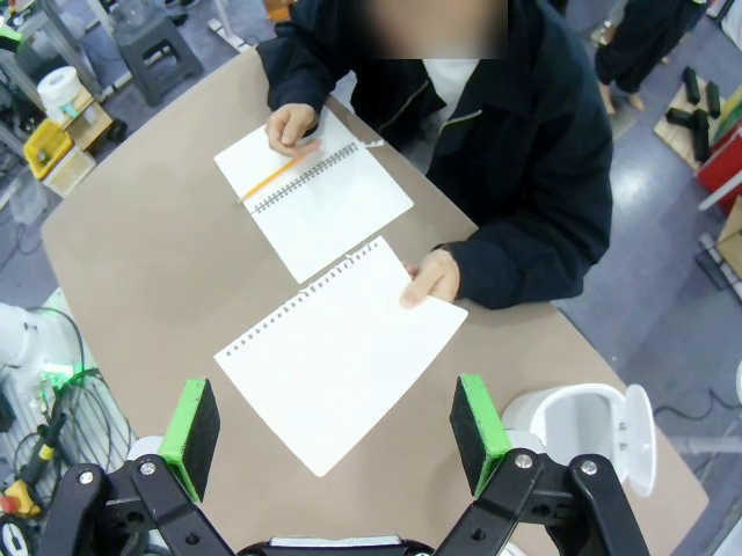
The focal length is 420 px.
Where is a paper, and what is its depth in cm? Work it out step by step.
Position in the image: (337, 355)
Opposite edges: (264, 420), (404, 285)
Size in pixels = √((404 - 264)² + (420 - 285)²) = 194 px
Actual size ≈ 27.7 cm
Depth = focal length × actual size / size in pixels = 420 × 27.7 / 194 = 60.0 cm
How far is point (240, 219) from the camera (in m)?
0.662
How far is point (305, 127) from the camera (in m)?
0.619
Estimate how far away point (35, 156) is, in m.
1.505
